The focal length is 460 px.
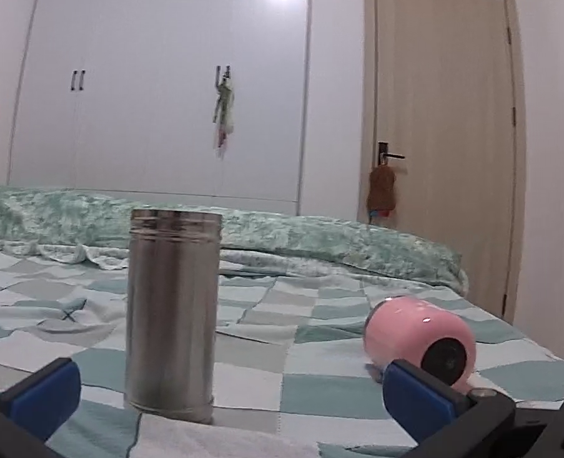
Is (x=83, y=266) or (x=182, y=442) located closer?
(x=182, y=442)

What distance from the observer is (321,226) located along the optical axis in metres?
1.226

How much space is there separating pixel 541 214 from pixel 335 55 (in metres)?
1.376

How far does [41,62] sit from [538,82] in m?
2.915

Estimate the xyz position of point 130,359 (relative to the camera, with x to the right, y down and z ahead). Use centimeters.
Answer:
(-10.2, 8.8, 29.4)

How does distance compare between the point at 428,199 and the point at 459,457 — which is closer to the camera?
the point at 459,457

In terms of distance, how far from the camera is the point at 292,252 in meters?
1.136

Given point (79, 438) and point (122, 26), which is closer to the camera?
point (79, 438)

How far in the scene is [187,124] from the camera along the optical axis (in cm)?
240.6

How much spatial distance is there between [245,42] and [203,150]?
64.7 cm

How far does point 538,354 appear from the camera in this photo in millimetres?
449

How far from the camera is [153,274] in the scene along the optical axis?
287mm

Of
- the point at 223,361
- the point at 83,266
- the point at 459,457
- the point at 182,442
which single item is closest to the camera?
the point at 459,457

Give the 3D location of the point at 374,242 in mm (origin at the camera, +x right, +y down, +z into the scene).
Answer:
(244, 34, 1207)

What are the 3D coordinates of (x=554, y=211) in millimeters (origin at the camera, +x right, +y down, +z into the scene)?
(1373, -100, 2043)

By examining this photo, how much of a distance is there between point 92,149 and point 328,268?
6.095 feet

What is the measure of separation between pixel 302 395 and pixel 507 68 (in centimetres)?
256.6

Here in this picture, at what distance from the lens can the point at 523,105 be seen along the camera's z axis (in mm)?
2314

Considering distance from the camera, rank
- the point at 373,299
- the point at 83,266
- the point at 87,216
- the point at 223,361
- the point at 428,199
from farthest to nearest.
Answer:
1. the point at 428,199
2. the point at 87,216
3. the point at 83,266
4. the point at 373,299
5. the point at 223,361

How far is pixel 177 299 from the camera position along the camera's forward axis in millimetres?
284

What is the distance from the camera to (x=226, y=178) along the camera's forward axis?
2391 mm

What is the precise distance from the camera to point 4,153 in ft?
7.938

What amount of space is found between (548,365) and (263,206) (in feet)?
6.655
